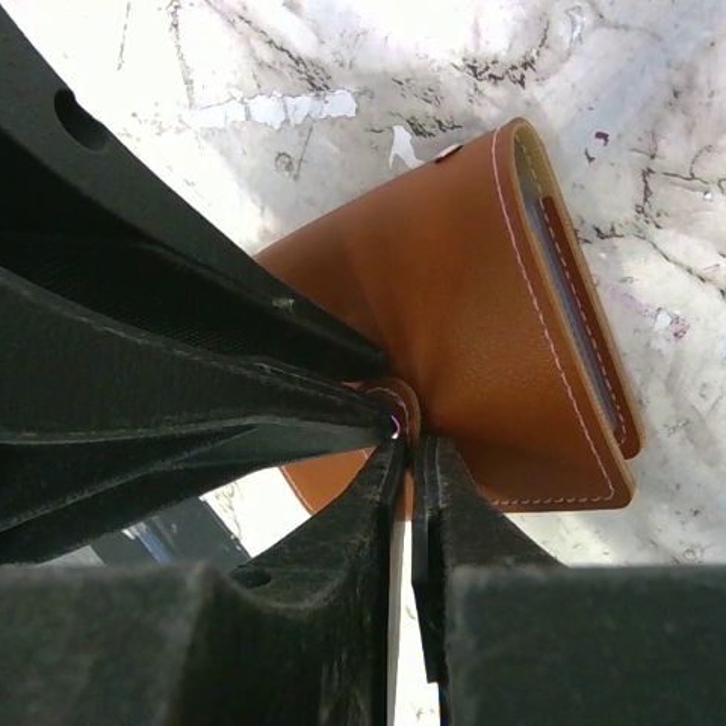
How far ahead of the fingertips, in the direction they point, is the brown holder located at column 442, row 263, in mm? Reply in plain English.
The gripper's remaining advance to be level with the brown holder located at column 442, row 263 is 17 millimeters.
